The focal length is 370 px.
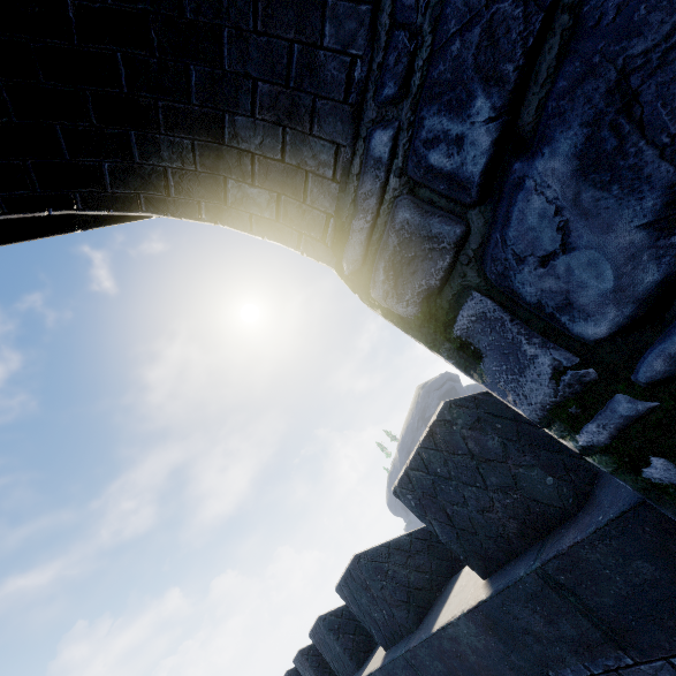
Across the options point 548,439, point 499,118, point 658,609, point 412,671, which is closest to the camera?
point 499,118

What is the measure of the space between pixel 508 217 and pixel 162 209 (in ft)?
6.37

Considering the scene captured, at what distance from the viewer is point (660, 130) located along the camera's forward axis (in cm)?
101

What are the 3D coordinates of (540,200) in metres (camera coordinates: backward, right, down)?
(-1.27, 0.69, -0.47)

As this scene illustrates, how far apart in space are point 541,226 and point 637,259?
0.30 metres

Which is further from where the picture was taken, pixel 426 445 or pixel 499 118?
pixel 426 445

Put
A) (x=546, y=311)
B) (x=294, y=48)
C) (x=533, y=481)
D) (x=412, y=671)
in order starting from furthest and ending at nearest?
(x=412, y=671), (x=533, y=481), (x=294, y=48), (x=546, y=311)

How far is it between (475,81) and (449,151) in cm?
23

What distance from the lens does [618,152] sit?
1084mm

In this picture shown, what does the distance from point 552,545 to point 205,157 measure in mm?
3012

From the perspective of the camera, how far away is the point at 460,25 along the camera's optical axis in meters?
1.23

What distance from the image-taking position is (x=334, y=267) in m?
2.10

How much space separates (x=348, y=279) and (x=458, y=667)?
3570 mm

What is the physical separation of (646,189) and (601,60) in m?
0.38

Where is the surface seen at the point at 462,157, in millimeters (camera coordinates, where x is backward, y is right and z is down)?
(-1383, 466, -681)

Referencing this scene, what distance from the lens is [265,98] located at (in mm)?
1795

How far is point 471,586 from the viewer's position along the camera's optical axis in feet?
10.7

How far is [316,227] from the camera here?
6.69ft

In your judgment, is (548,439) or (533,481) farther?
(548,439)

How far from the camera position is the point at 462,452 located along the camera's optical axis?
2634 mm

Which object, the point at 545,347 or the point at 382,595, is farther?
the point at 382,595

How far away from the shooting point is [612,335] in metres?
1.28

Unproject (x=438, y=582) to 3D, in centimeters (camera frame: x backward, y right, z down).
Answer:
(-449, 121, 294)
